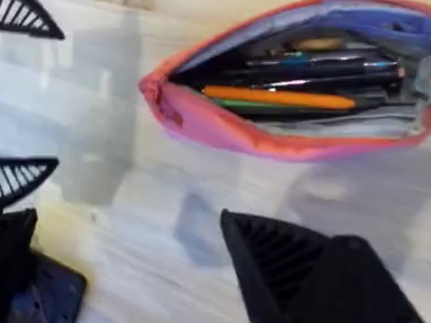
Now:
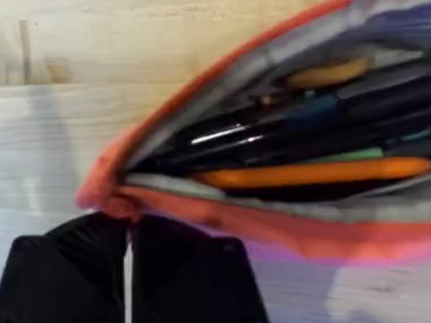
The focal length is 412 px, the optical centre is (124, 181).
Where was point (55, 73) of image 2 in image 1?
[145, 2]
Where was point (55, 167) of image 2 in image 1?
[126, 67]
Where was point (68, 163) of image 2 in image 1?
[135, 66]
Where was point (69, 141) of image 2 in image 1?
[140, 51]
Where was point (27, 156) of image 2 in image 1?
[109, 55]
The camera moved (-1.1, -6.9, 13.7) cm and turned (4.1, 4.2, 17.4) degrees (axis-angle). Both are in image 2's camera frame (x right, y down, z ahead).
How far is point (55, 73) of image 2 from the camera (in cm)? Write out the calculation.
In image 1: (145, 2)
Lens distortion: small
With the camera's turn undone = (145, 2) rotated by (-4.1, -4.2, -17.4) degrees = (66, 41)
Shift in y = 41 − 73 = -32 px
Pixels from centre = 41 − 181 = -140 px
Depth = (focal length × move down − pixels from centre × move ahead) ÷ shift = (412 × (-6.9) − (-140) × 13.7) ÷ (-32) = (-2842.8 − (-1918)) ÷ (-32) = -924.8 ÷ (-32) = 28.9 cm
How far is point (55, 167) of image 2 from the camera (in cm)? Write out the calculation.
In image 1: (126, 67)
Lens distortion: small
With the camera's turn undone = (126, 67) rotated by (-4.1, -4.2, -17.4) degrees = (67, 106)
Shift in y = 106 − 167 = -61 px
Pixels from centre = 106 − 181 = -75 px
Depth = (focal length × move down − pixels from centre × move ahead) ÷ shift = (412 × (-6.9) − (-75) × 13.7) ÷ (-61) = (-2842.8 − (-1027.5)) ÷ (-61) = -1815.3 ÷ (-61) = 29.8 cm
